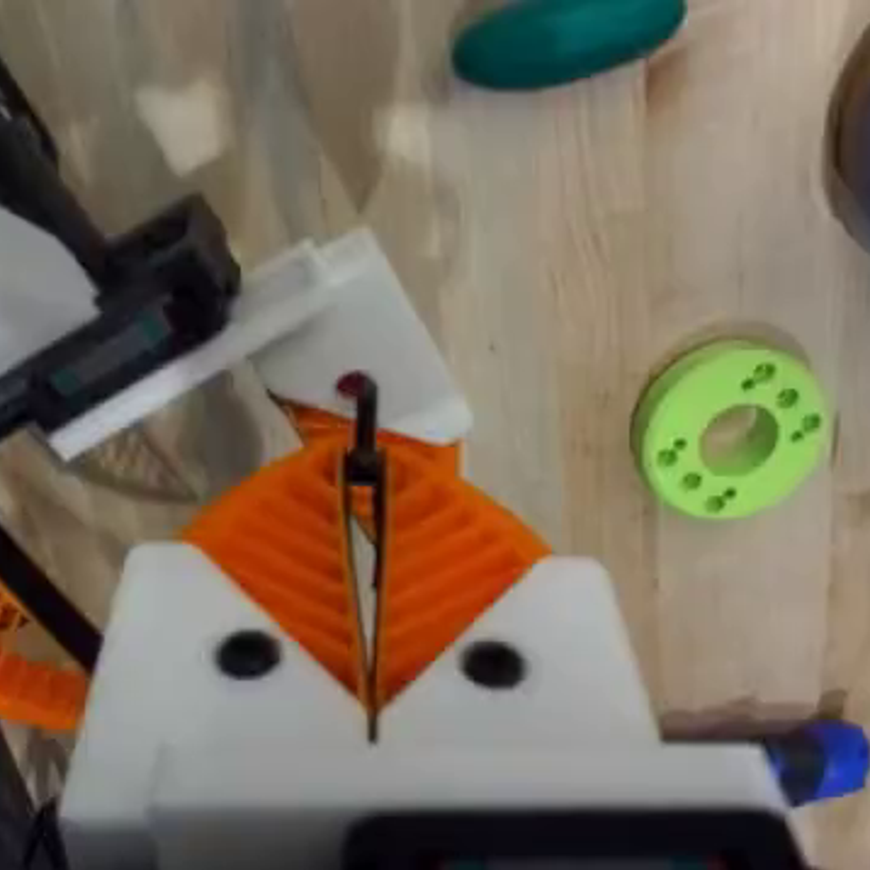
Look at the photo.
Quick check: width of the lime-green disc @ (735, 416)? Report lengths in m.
About 0.088 meters

